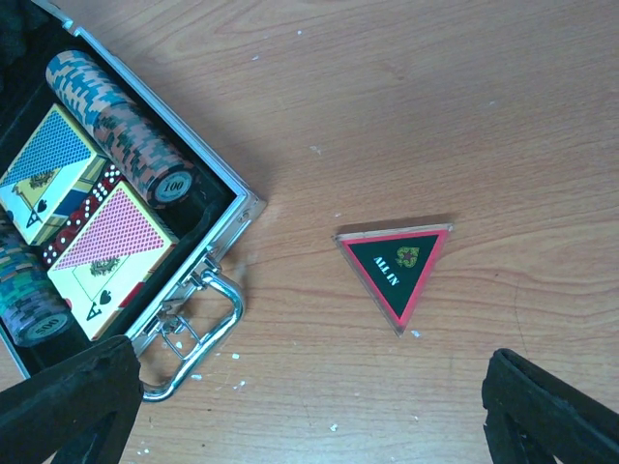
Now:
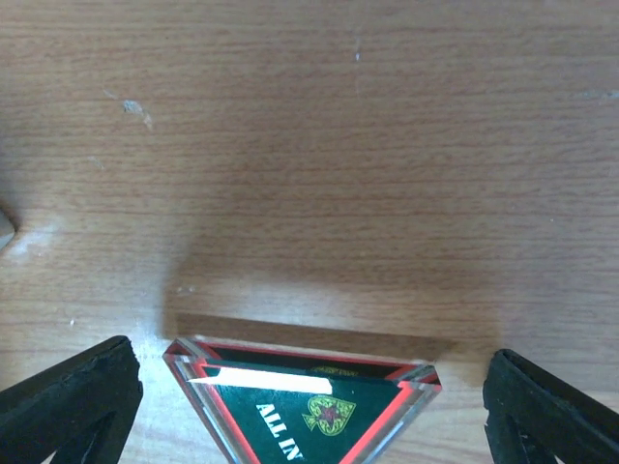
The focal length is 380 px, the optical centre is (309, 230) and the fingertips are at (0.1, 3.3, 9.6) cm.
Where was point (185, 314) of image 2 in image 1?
[338, 226]
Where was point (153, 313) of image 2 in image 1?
[323, 229]
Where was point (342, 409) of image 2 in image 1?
[413, 252]
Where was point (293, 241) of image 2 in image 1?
[380, 183]
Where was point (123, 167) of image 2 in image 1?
[309, 170]
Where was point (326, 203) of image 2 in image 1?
[390, 166]
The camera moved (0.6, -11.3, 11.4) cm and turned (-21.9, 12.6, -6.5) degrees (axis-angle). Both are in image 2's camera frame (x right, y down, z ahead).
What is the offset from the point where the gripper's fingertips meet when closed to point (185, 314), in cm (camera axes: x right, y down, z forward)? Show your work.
In image 1: (338, 226)
Lens distortion: small
With the camera's turn undone = (338, 226) rotated by (21.9, -12.6, 6.5) degrees = (261, 70)
Shift in y = 70 - 314 = -244 px
Pixels from centre = 70 - 230 = -160 px
Depth = (focal length · move down - pixels from centre · move ahead) / shift = (380 · (-11.3) - (-160) · 11.4) / (-244) = (-4294 - (-1824)) / (-244) = -2470 / (-244) = 10.1 cm
Right of the camera = (x - centre x) · depth / focal length = (185 - 309) · 10.1 / 380 = -3.3 cm
Down from the camera = (y - centre y) · depth / focal length = (314 - 230) · 10.1 / 380 = 2.2 cm
Offset = (right, down, depth) - fingertips = (-3.3, 2.2, 10.1) - (0.1, 3.3, 9.6) = (-3.4, -1.1, 0.5) cm
Between the fingers? maybe
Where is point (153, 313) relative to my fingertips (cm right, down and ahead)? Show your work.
In image 1: (323, 229)
Lens distortion: small
With the camera's turn undone = (323, 229) rotated by (21.9, -12.6, 6.5) degrees = (244, 71)
Shift in y = 71 - 313 = -242 px
Pixels from centre = 71 - 230 = -159 px
Depth = (focal length · move down - pixels from centre · move ahead) / shift = (380 · (-11.3) - (-159) · 11.4) / (-242) = (-4294 - (-1812.6)) / (-242) = -2481.4 / (-242) = 10.3 cm
Right of the camera = (x - centre x) · depth / focal length = (153 - 309) · 10.3 / 380 = -4.2 cm
Down from the camera = (y - centre y) · depth / focal length = (313 - 230) · 10.3 / 380 = 2.2 cm
Offset = (right, down, depth) - fingertips = (-4.2, 2.2, 10.3) - (0.1, 3.3, 9.6) = (-4.3, -1.1, 0.7) cm
Between the fingers? maybe
